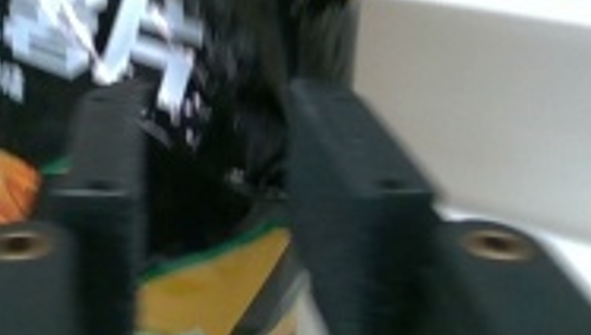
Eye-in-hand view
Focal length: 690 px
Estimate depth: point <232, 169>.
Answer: 11.3 cm, roughly.
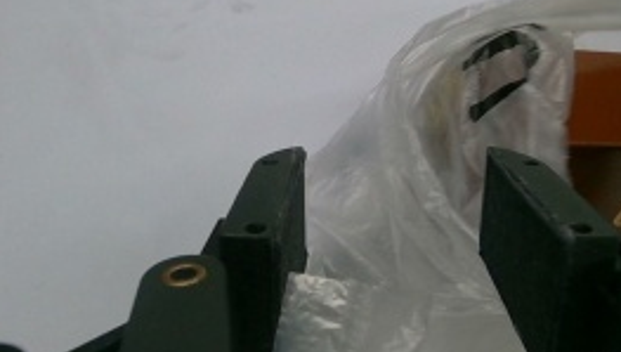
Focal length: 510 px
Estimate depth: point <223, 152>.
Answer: 20.3 cm, roughly.
